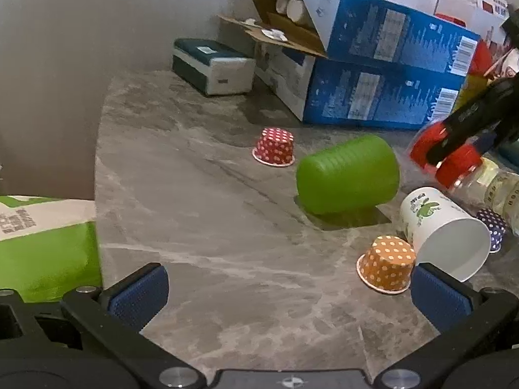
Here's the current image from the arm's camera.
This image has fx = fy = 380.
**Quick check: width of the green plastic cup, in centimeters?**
6.2

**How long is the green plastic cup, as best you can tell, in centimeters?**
9.8

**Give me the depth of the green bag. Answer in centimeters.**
30.5

